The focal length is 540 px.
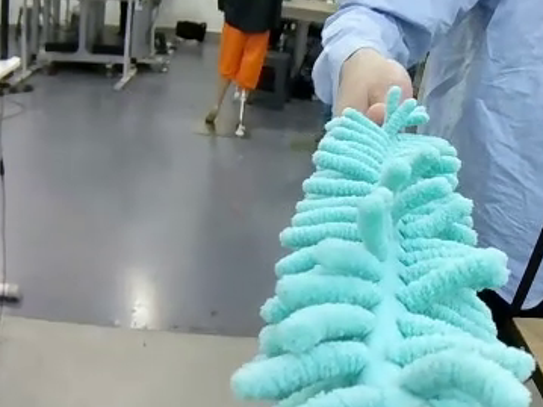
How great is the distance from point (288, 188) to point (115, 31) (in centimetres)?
364.0

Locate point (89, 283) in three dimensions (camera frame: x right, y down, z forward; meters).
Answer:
(-0.774, 0.321, 2.213)

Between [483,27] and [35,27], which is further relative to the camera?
[35,27]

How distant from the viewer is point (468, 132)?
653 mm

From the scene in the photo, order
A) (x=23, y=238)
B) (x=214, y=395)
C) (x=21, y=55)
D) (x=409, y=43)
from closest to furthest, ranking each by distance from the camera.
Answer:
(x=409, y=43), (x=214, y=395), (x=23, y=238), (x=21, y=55)

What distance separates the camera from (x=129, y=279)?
226.8 centimetres

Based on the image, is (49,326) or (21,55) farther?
(21,55)

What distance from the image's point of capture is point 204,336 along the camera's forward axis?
77.78 inches

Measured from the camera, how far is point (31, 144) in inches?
135.62

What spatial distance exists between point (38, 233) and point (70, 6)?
414.3 centimetres

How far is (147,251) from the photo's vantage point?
2.477m

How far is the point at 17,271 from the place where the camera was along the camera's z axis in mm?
2224

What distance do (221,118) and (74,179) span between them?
1.429 m

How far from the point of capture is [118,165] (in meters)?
3.279

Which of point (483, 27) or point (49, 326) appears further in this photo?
point (49, 326)

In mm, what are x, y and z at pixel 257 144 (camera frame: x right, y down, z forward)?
(-100, -411, 3785)

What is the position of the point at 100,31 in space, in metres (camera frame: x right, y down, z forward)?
(-1.844, -1.841, 5.470)

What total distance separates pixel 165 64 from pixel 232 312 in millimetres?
3967

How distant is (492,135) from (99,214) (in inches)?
94.67

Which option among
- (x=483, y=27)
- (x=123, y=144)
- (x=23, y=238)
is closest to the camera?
(x=483, y=27)

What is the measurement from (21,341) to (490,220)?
5.744 ft

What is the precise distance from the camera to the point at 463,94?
65.2 cm

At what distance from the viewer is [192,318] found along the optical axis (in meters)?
2.086
